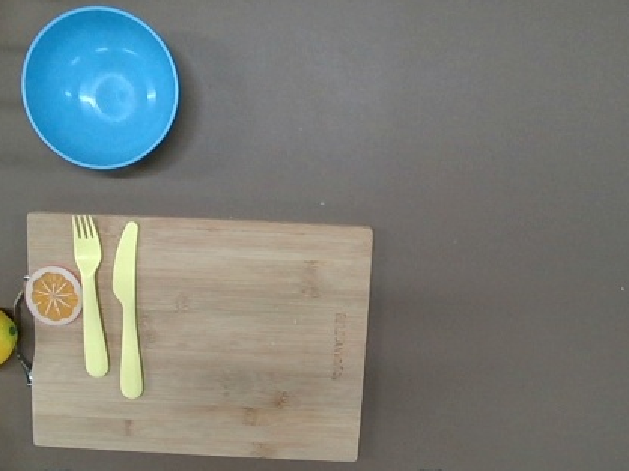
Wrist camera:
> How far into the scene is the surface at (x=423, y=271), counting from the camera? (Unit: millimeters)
About 574 mm
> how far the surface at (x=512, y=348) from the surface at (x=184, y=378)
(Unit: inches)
About 12.9 in
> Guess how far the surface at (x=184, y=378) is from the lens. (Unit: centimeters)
About 56.3 cm
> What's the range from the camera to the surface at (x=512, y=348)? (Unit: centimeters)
About 58.6 cm
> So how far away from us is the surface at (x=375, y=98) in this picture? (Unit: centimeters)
About 55.6 cm
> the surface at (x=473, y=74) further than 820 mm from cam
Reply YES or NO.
NO
